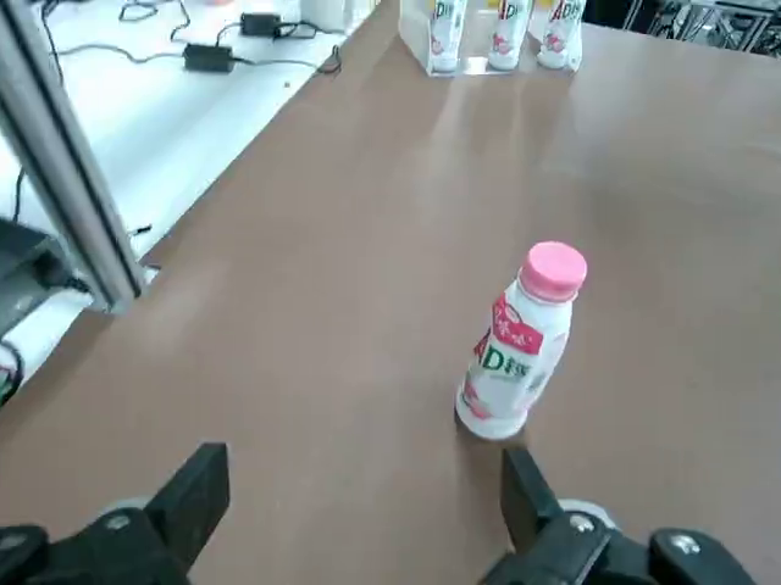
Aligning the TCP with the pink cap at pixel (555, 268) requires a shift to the right.
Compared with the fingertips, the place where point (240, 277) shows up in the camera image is higher.
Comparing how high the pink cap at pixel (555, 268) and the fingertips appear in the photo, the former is higher.
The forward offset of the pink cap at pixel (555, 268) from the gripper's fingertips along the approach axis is 15.8 cm.
